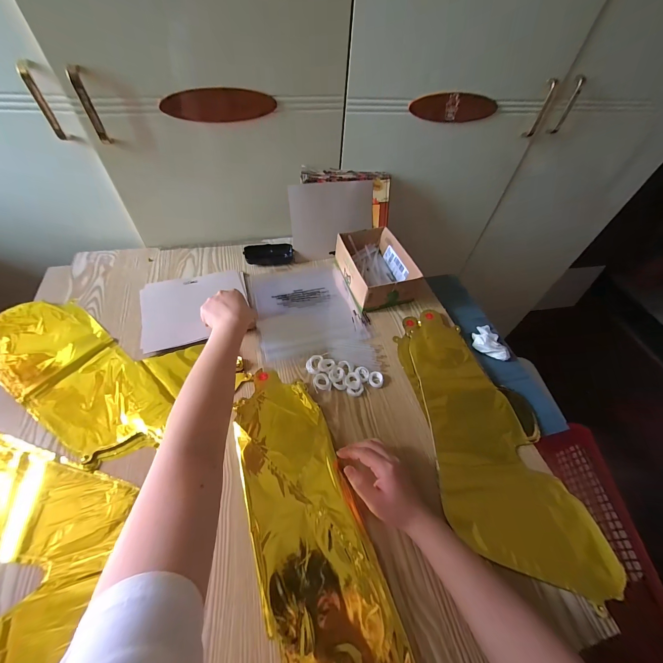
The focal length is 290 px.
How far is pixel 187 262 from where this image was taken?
664mm

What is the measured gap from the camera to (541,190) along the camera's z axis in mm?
1044

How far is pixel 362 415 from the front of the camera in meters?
0.470

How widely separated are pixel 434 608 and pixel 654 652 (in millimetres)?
661

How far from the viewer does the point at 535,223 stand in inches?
42.74

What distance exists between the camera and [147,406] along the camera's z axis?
45.0cm

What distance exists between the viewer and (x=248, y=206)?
68.7 centimetres

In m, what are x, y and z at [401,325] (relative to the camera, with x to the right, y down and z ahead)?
(0.144, -0.013, 0.591)

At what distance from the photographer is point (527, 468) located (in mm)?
432

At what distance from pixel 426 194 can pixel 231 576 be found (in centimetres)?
97.7

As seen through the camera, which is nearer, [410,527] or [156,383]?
[410,527]

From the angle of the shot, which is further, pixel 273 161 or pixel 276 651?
pixel 273 161

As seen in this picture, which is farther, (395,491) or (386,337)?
(386,337)

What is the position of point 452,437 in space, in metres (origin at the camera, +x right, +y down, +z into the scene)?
(0.190, 0.167, 0.454)

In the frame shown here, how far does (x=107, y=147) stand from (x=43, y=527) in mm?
593

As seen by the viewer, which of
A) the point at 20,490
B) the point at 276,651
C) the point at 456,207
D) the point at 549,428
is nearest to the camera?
the point at 276,651

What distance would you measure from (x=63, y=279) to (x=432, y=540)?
0.805 metres

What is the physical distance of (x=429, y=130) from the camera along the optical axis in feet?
2.537

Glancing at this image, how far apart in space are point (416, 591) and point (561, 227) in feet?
3.982

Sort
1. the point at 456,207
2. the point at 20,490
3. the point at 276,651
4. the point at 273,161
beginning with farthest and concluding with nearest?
the point at 456,207
the point at 273,161
the point at 20,490
the point at 276,651

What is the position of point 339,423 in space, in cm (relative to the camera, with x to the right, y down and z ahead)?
(1.2, 14.6, 45.9)

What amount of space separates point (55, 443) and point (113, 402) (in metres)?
0.084

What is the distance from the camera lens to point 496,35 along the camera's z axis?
65.2 cm
